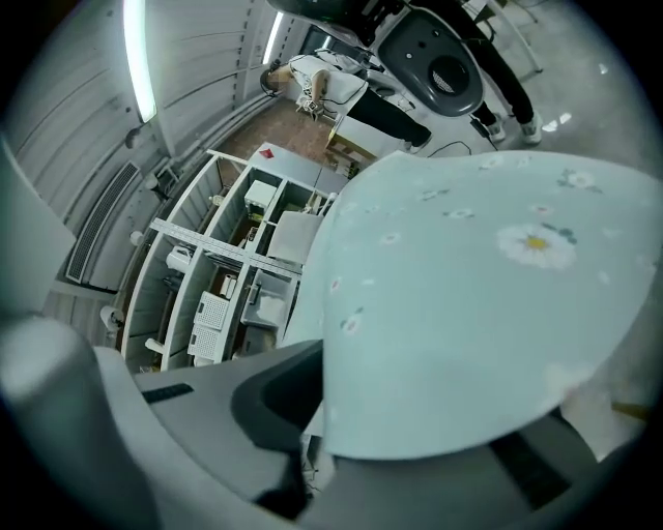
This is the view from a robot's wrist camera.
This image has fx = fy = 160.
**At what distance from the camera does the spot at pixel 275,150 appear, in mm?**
Around 1641 mm.

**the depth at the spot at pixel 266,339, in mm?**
About 1078 mm.

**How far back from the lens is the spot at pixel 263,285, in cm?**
About 116.3 cm.

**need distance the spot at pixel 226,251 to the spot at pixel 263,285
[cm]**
About 42.0 cm.

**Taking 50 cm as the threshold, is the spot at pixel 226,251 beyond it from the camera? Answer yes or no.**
Yes

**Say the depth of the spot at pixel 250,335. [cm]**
I'd estimate 101.1 cm.

